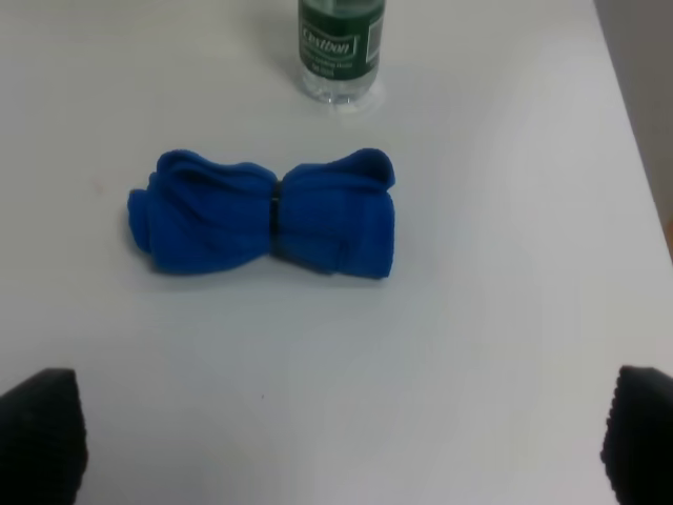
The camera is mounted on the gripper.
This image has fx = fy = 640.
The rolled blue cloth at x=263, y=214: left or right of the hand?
left
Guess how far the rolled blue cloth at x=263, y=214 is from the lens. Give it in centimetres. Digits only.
38.0
